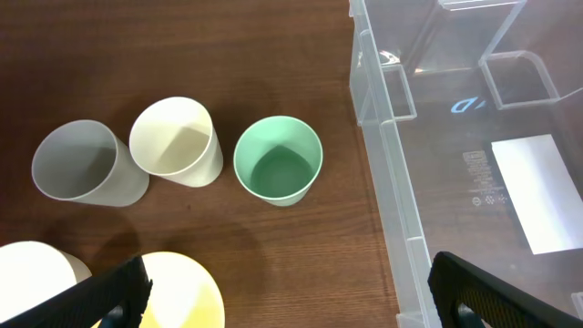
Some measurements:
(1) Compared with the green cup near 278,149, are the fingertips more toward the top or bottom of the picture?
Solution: Bottom
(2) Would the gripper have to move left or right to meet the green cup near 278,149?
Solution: left
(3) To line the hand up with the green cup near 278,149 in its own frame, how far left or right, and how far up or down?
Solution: Left: 1.5 cm, then down: 5.5 cm
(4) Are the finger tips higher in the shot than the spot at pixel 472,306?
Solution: Yep
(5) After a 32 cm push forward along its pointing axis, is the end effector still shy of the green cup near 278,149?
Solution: Nope
